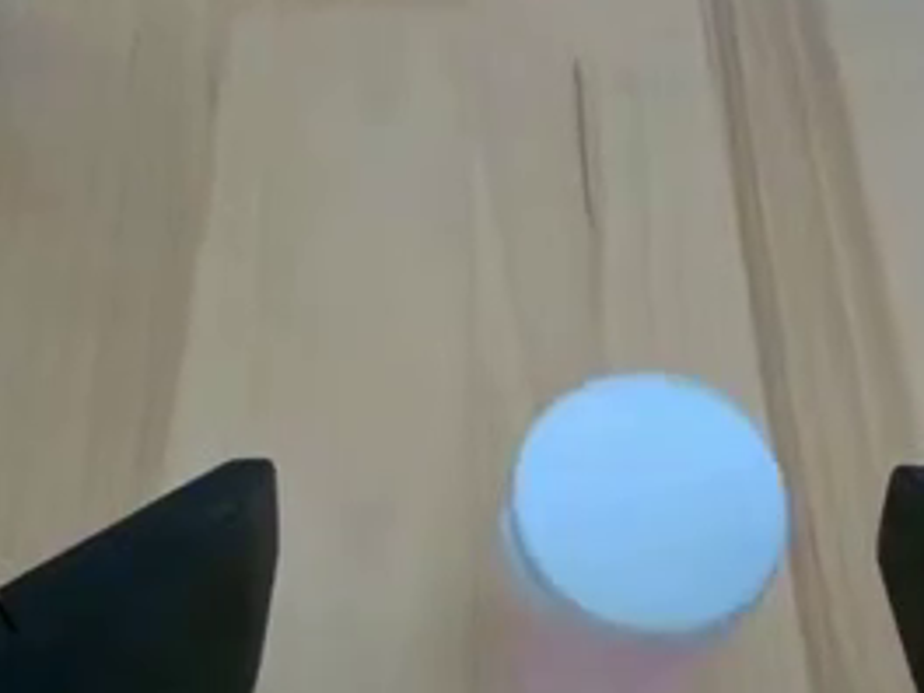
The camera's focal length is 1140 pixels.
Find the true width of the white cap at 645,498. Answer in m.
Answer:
Approximately 0.026 metres
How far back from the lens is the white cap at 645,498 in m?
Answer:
Approximately 0.109 metres
